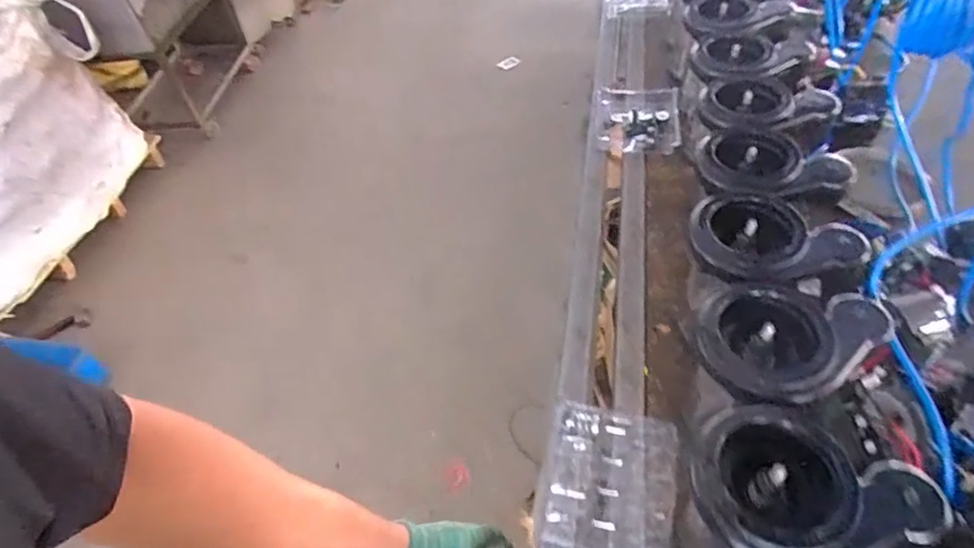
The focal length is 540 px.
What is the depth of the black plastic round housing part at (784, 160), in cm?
66.4
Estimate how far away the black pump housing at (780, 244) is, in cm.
58.8
